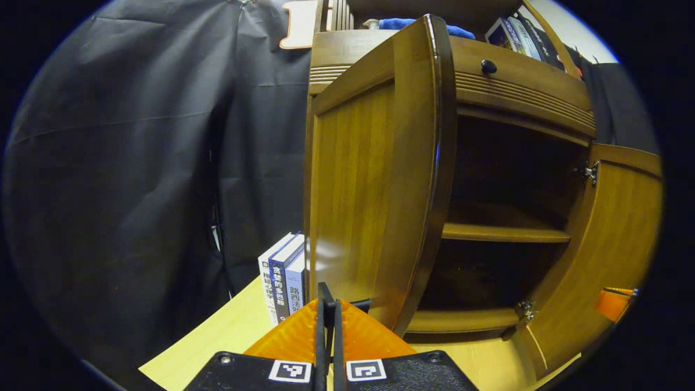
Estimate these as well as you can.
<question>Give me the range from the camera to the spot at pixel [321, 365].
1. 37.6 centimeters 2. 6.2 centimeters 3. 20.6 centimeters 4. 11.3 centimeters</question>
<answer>2.</answer>
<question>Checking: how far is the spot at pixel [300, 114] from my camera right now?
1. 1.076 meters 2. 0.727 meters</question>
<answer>2.</answer>
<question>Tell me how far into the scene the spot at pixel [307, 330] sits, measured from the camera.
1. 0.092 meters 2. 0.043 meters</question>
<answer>1.</answer>
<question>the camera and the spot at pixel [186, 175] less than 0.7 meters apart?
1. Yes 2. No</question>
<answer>1.</answer>
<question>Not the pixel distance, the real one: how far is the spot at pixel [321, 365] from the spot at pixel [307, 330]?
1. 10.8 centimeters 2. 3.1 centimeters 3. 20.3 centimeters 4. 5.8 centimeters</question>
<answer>2.</answer>
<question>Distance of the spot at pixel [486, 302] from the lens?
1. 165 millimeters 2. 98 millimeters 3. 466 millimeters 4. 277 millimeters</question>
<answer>3.</answer>
